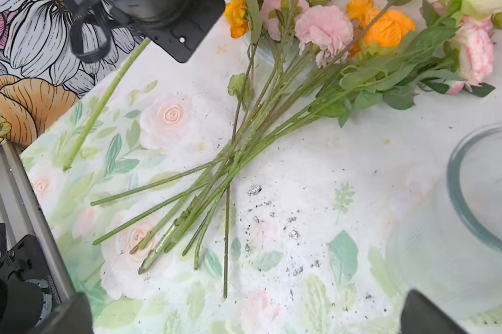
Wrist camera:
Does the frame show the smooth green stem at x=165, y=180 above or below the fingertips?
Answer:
above
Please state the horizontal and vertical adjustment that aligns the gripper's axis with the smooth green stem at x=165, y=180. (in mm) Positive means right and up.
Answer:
(-105, -163)
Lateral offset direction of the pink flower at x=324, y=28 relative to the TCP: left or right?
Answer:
right
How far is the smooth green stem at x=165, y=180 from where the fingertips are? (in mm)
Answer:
352
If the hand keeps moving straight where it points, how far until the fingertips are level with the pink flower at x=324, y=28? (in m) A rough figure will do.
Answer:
0.35
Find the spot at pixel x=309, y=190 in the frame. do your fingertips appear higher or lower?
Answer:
lower
